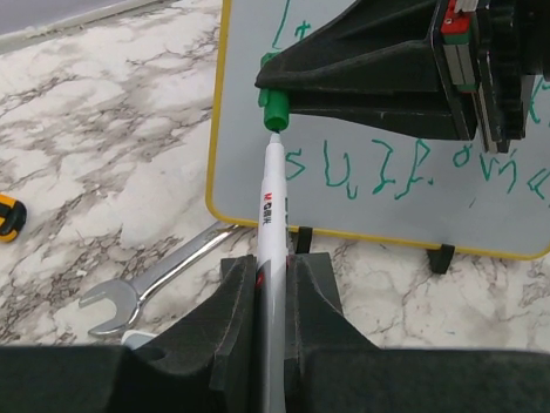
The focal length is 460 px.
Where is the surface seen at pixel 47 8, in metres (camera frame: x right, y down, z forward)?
(-0.290, -0.252, 0.595)

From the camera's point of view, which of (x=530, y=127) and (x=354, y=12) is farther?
(x=530, y=127)

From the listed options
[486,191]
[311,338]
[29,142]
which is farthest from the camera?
[29,142]

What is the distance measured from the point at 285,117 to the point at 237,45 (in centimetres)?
17.7

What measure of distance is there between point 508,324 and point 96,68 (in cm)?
53.5

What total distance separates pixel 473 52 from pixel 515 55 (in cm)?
1.7

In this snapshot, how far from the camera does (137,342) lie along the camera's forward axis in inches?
14.00

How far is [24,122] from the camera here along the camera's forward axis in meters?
0.493

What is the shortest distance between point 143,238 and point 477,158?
31.1 centimetres

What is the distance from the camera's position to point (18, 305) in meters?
0.381

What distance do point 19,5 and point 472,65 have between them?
1.971 ft

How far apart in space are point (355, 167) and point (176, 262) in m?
0.182

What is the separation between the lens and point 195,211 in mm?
459

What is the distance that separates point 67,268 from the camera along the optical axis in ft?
1.332

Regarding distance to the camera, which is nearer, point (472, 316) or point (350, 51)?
point (350, 51)

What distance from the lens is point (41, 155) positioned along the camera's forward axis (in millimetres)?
471

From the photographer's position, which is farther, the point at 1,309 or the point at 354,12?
the point at 1,309

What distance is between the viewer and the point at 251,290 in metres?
0.115

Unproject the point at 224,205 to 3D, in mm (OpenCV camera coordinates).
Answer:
(-46, 0, 424)

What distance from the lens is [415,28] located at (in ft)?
0.553

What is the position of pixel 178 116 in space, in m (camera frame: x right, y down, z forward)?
(-0.109, -0.102, 0.531)

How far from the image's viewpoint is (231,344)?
80 millimetres

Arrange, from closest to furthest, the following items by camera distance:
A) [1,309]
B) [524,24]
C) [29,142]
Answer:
[524,24], [1,309], [29,142]
